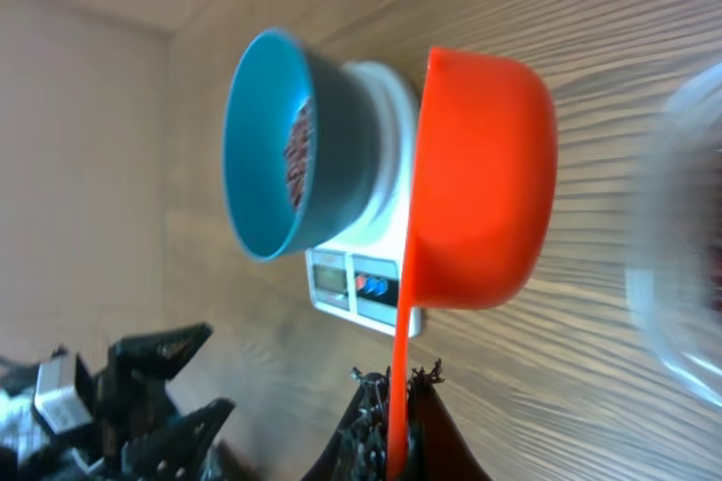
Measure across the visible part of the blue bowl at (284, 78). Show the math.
True size ~ 13.2 cm
Edges: (300, 46), (300, 250)
Apparent size = 250 - 46 = 204 px
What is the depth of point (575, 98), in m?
0.244
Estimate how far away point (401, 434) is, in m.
0.067
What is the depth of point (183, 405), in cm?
88.8
